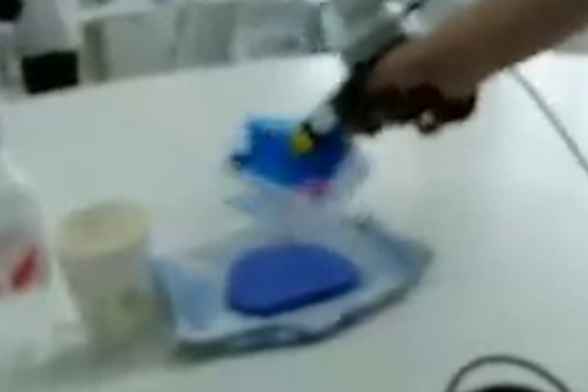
(1) If the paper cup were stacked directly on top of the plastic bottle at column 1, row 214, which way would the paper cup have to shift sideways in the image: left or right?
Solution: Left.
(2) In standard pixel coordinates, does the flat blue wipes pack have a larger x-coordinate than the plastic bottle at column 1, row 214?
Solution: Yes.
(3) If objects in the photo were listed from top to bottom, which of the flat blue wipes pack or the plastic bottle at column 1, row 214 would come later?
Solution: The flat blue wipes pack.
(4) Would the paper cup survive a crop that discards the left half of the image?
Solution: No.
